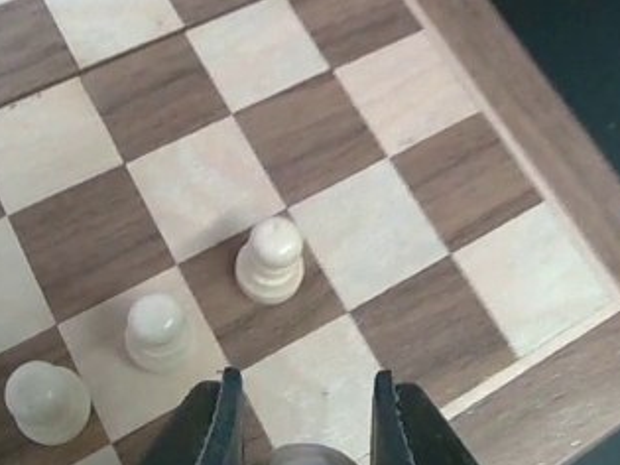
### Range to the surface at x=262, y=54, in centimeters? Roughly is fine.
21 centimeters

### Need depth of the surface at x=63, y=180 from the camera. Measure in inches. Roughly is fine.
7 inches

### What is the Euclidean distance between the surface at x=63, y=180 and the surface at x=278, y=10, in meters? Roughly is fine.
0.07 meters

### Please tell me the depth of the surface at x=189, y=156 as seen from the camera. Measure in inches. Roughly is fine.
8 inches

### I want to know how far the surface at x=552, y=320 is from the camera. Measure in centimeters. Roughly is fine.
19 centimeters

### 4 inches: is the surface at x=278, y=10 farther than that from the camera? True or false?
true

